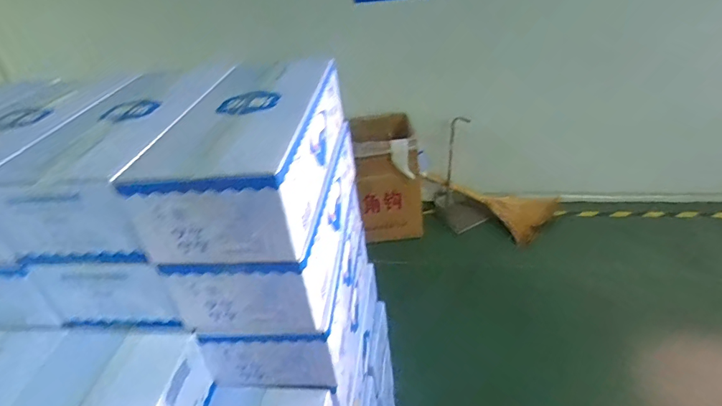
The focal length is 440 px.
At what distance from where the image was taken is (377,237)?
8.602ft

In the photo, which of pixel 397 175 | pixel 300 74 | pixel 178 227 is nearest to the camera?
pixel 178 227

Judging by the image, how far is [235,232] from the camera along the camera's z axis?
1.628ft

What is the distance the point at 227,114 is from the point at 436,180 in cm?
239.4

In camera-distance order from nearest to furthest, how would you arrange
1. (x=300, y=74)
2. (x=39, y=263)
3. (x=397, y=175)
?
(x=39, y=263) < (x=300, y=74) < (x=397, y=175)

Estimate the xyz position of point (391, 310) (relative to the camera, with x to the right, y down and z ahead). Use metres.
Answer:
(0.179, 0.636, 2.595)

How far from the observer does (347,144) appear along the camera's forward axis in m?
0.832

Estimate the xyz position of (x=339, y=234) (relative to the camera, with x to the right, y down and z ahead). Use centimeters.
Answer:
(-3.6, 5.3, 72.8)

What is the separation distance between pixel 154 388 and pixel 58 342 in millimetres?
197

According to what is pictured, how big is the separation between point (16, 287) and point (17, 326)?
0.260 ft

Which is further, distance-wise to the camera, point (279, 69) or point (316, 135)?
point (279, 69)

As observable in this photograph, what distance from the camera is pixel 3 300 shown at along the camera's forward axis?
61.0cm

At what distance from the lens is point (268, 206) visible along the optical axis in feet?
1.550

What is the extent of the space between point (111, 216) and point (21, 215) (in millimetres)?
122

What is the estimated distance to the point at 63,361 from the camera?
1.916 ft

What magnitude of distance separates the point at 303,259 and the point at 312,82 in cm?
28.3

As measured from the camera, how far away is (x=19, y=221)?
530 mm

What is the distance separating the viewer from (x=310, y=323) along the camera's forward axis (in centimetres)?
56.4

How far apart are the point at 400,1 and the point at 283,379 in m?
2.057

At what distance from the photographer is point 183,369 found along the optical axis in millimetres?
577

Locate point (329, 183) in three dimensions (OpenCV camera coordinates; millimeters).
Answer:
(-48, -30, 674)

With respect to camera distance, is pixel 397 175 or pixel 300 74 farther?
pixel 397 175

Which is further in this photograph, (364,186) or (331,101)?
(364,186)
